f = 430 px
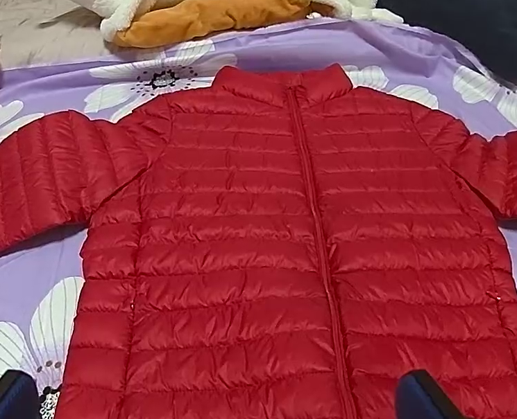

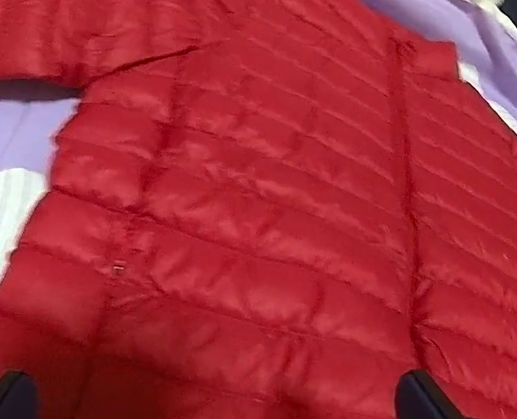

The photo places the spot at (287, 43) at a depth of 32 cm.
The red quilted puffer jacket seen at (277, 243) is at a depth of 22 cm.
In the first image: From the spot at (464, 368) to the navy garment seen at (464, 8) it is 57 cm.
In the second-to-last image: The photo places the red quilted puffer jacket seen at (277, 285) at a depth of 33 cm.
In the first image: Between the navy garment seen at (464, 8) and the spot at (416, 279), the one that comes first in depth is the spot at (416, 279).
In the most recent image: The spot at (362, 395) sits 19 cm from the camera.
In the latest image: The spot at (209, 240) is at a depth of 21 cm.
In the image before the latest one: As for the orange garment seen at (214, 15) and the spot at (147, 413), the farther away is the orange garment seen at (214, 15).
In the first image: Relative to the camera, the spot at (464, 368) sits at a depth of 28 cm.
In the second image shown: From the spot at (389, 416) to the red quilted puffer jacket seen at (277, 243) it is 10 cm.
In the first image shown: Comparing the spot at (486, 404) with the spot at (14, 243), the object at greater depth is the spot at (14, 243).
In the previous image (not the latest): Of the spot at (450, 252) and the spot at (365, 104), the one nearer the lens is the spot at (450, 252).
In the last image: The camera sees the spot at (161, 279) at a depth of 19 cm.
